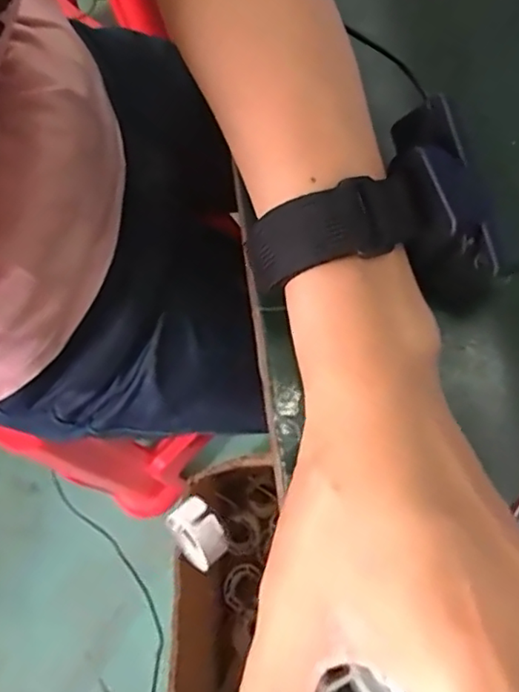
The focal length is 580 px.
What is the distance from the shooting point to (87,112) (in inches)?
15.23

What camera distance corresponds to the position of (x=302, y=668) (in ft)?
0.603

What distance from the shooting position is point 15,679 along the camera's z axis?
3.142 feet

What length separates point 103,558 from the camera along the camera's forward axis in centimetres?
97.6

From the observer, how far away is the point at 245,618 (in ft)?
2.893

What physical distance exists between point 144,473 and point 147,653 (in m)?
0.267

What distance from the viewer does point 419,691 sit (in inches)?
6.12

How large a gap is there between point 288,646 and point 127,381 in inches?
11.89

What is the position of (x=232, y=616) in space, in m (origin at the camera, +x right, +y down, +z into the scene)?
(-0.027, 0.338, 0.888)

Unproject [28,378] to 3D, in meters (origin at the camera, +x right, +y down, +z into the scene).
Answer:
(-0.146, 0.013, 0.409)

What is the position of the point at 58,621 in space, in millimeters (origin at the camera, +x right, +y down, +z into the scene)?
(-270, 361, 968)

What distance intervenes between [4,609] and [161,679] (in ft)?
1.339

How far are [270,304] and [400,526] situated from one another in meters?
0.106

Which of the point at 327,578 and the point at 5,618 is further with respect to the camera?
the point at 5,618

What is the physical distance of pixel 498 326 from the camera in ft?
0.803

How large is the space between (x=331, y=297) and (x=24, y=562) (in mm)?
932

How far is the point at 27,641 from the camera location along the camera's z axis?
969mm

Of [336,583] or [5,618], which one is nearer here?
[336,583]

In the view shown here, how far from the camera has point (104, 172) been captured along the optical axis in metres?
0.410

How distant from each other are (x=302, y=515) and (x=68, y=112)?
0.308 meters
